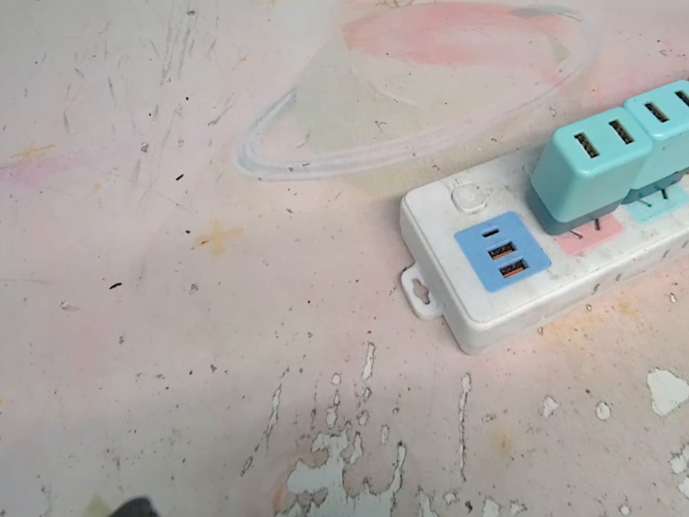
Using screen coordinates where y increases downward, is the dy needed to move a cursor from the blue socket block at (506, 256) to the teal plug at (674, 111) positive or negative?
negative
Turn the picture a quarter turn clockwise: would the teal plug be below or above the blue socket block at (506, 256)?
below
Facing the camera, which way do I nudge the teal plug so it gets nearer the blue socket block at (506, 256), my right or left?
right
